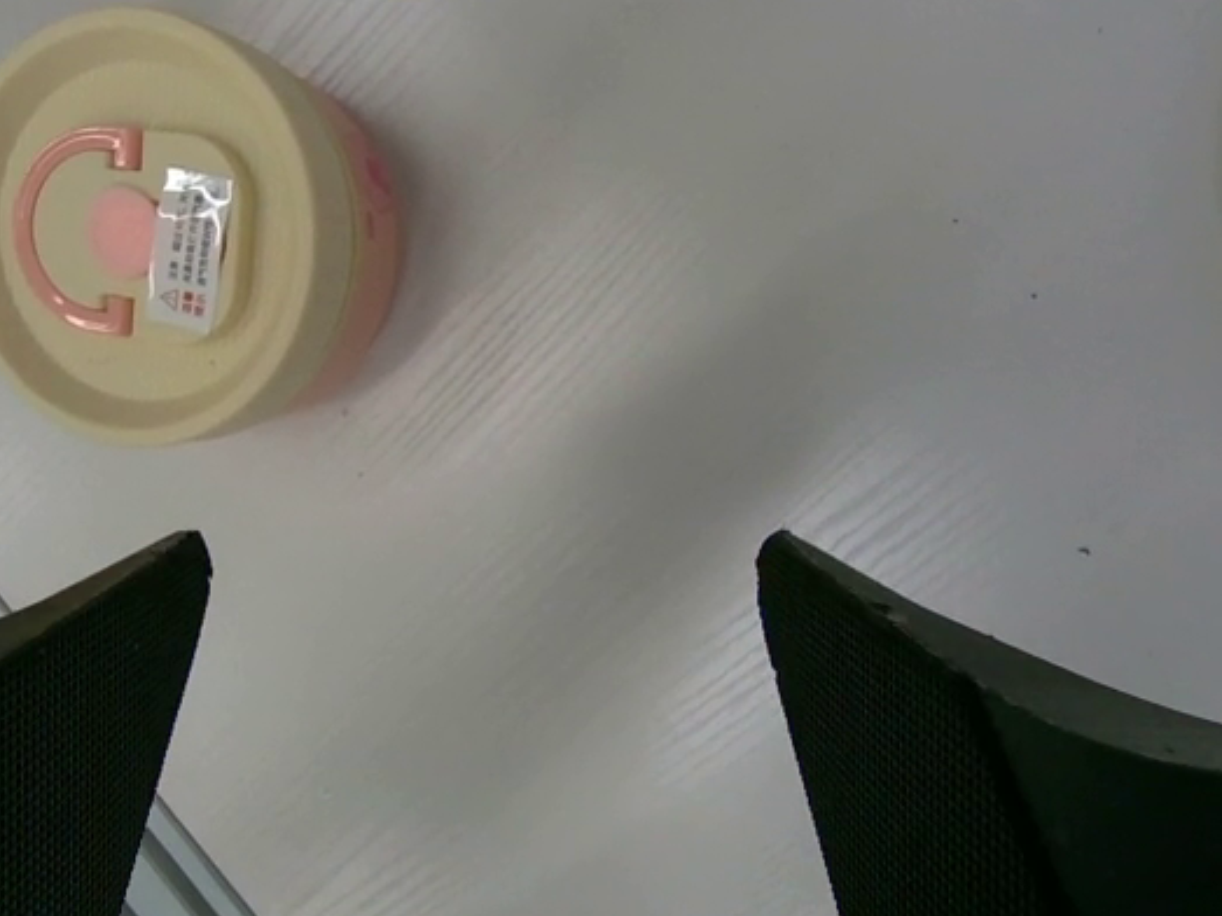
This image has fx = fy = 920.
the white label measured length (millimeters):
40
depth to the white label (millimeters):
232
